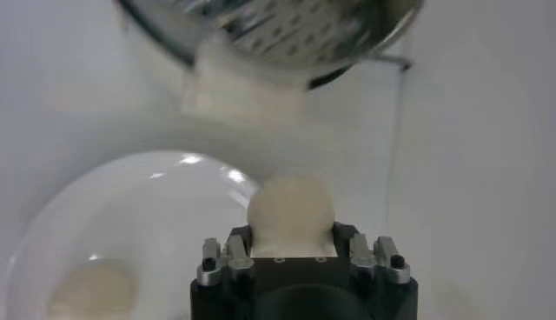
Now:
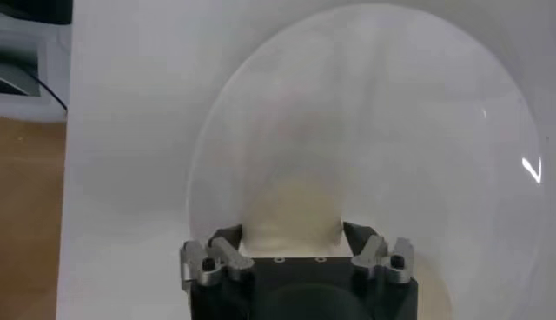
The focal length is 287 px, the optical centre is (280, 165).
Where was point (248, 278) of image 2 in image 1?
on the gripper
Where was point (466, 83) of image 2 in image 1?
[238, 197]
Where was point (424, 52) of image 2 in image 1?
[207, 177]
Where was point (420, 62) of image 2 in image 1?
[206, 183]
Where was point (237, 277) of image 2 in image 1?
on the gripper
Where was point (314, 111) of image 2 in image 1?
[126, 214]
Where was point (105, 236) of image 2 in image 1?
out of view
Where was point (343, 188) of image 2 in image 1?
[146, 267]
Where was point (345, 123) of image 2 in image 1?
[150, 221]
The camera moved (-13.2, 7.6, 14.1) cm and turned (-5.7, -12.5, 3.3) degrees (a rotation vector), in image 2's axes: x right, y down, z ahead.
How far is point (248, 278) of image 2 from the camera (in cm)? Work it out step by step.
Match in image 1: it moves with the camera, so can't triangulate
Depth by eye ≈ 14.7 cm
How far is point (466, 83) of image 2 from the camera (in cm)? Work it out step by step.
Match in image 1: (238, 197)
Lens distortion: small
Corrected for the turn = (238, 197) rotated by (5.7, 12.5, -3.3) degrees = (302, 169)
Parallax in x = 302 - 466 = -164 px
Pixels from centre = 302 - 280 = 22 px
Depth = (focal length · move right - pixels from centre · move ahead) / parallax = (287 · (-13.2) - 22 · 14.1) / (-164) = (-3788.4 - 310.2) / (-164) = -4098.6 / (-164) = 25.0 cm
